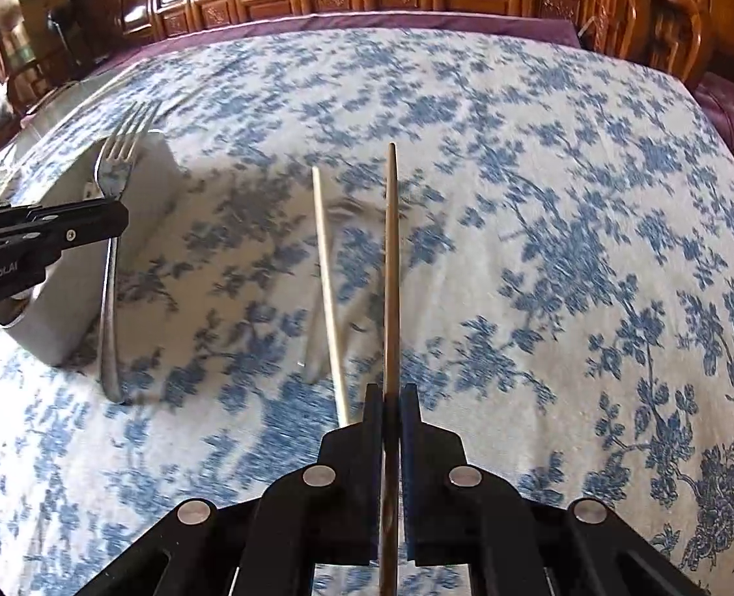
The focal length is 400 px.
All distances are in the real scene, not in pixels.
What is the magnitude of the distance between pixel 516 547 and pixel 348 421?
138 millimetres

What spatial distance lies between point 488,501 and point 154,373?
21.5 centimetres

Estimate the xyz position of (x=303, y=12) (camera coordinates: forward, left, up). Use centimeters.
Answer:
(108.4, 22.6, 95.5)

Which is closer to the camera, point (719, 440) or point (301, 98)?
point (719, 440)

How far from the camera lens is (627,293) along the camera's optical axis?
21.0cm

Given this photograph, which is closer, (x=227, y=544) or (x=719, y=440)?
(x=227, y=544)

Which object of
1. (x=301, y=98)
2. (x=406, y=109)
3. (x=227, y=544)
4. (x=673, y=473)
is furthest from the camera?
(x=301, y=98)

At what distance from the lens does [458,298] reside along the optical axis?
0.223 meters

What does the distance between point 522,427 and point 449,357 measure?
0.053m

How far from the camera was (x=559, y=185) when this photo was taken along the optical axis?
0.894 feet

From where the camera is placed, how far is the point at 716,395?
161 millimetres

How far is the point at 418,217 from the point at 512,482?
0.176 m

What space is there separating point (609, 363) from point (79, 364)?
1.100 ft

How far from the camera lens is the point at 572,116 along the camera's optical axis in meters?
0.335

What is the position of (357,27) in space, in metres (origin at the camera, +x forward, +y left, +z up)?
(0.883, 0.034, 0.713)

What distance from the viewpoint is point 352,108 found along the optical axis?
1.208 ft

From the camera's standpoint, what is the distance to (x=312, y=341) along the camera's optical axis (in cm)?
21.7

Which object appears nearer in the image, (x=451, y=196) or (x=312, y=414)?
(x=312, y=414)

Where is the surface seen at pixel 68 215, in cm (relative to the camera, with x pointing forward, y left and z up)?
(14.8, 14.2, 3.9)

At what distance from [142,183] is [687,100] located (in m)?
0.646

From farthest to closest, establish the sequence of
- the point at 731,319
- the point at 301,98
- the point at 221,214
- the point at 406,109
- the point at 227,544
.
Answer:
the point at 301,98 > the point at 406,109 > the point at 221,214 > the point at 731,319 > the point at 227,544

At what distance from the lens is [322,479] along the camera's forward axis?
0.238 feet

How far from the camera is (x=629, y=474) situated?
150 mm
